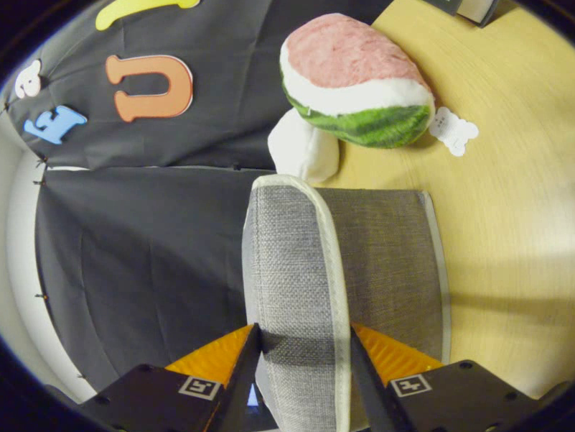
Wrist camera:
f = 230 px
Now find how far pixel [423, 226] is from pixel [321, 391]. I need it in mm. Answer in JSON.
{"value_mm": 177}
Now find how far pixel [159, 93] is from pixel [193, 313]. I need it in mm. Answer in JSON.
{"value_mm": 945}
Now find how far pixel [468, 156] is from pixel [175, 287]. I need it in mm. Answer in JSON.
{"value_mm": 1031}
